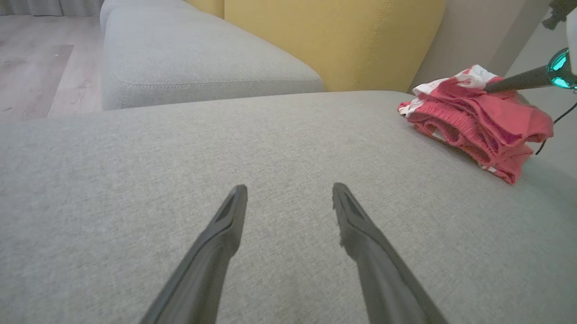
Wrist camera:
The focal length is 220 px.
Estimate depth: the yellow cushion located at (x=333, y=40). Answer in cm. 66.7 centimetres
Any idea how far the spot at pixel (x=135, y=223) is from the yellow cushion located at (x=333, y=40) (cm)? 72.5 centimetres
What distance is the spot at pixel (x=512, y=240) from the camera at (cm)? 19.3 centimetres
